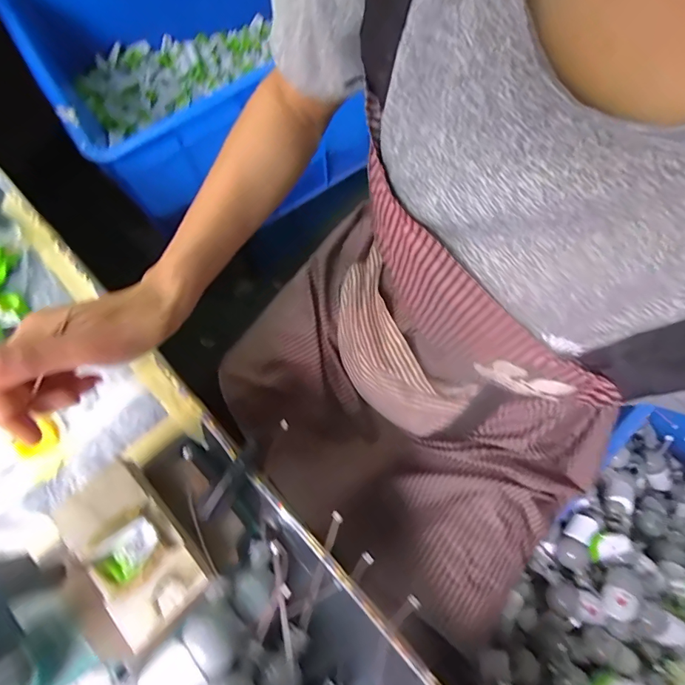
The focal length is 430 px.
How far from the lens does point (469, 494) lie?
0.434 m

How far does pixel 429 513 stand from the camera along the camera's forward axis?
0.438 meters

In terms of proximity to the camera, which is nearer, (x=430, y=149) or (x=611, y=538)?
(x=430, y=149)

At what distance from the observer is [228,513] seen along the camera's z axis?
32.8 cm

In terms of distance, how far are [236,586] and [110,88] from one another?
38.52 inches

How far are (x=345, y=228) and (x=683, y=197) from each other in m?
0.431

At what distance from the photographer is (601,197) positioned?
0.175 metres

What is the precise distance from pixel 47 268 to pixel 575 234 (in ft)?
1.457

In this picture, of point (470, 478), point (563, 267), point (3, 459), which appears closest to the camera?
point (563, 267)

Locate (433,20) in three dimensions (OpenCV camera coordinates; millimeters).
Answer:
(41, -145, 192)

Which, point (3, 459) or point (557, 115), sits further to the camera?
point (3, 459)

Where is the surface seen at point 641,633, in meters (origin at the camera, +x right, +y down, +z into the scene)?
(0.318, 0.310, 0.455)

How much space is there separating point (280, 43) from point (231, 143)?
0.088m

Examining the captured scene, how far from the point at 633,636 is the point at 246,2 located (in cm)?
136.7

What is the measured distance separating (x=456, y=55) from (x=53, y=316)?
0.887ft

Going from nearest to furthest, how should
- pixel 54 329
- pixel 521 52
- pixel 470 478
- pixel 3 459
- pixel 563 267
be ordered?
pixel 521 52
pixel 563 267
pixel 54 329
pixel 3 459
pixel 470 478

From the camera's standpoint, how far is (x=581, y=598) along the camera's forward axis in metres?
0.475

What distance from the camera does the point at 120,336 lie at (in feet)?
0.915

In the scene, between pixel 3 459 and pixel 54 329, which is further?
pixel 3 459

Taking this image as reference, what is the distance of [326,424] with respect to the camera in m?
0.523

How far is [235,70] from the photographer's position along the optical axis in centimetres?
100.8

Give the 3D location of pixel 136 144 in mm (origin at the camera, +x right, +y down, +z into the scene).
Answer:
(-284, -273, 590)

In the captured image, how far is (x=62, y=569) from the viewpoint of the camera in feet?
1.091
